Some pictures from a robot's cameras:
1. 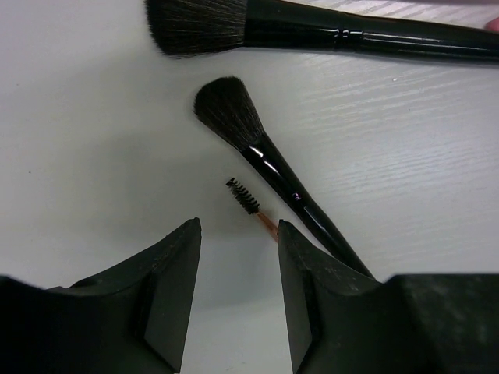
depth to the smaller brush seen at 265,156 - 14.5 cm
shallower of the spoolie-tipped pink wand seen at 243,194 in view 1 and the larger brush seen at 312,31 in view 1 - the larger brush
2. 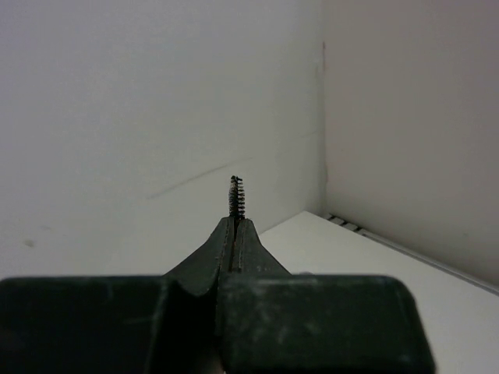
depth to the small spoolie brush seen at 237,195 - 14.6 cm
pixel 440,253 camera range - 47.6 cm
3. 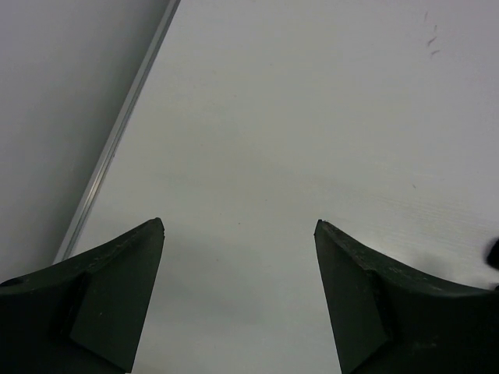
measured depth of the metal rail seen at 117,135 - 42.6 cm
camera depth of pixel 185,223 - 35.8 cm
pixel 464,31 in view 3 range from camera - 38.5 cm
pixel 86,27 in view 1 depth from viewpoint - 13.0 cm
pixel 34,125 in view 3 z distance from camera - 39.2 cm
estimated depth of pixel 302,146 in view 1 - 14.8 cm
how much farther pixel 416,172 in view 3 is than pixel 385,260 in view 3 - 25.3 cm
